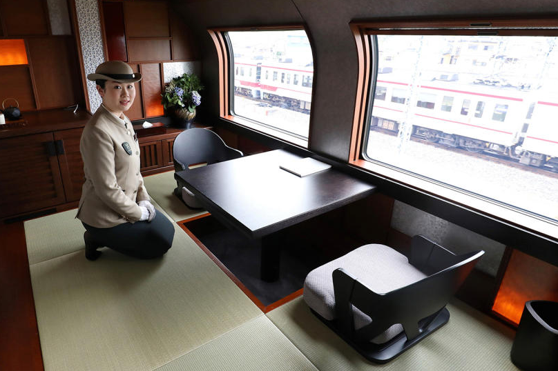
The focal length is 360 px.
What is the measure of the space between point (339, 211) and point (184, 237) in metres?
1.32

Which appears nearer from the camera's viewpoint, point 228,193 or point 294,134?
point 228,193

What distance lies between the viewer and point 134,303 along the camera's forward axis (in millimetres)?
2132

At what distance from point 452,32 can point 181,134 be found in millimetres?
2362

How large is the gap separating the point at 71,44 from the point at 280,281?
3.24m

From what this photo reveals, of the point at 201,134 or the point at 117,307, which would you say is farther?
the point at 201,134

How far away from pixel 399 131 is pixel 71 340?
2526 mm

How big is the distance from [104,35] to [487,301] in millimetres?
4118

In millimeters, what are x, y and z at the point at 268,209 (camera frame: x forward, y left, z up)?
(2211, 65, -146)

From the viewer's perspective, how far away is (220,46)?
4.23m

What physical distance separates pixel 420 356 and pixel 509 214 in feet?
3.18

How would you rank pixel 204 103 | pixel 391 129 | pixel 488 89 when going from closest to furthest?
pixel 488 89, pixel 391 129, pixel 204 103

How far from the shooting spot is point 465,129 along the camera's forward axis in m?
2.38

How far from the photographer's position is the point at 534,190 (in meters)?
2.16

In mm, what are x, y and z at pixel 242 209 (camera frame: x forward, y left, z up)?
(2182, 224, -149)

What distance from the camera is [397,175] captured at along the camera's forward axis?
2702mm

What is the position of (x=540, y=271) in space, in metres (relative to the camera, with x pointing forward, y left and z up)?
(2.04, -1.42, -0.47)

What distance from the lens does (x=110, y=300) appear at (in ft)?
7.03

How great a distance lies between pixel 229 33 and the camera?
4.13m

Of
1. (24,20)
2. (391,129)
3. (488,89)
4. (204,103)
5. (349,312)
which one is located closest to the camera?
(349,312)

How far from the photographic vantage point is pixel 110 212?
89.8 inches

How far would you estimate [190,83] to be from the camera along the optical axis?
442cm

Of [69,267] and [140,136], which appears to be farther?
[140,136]
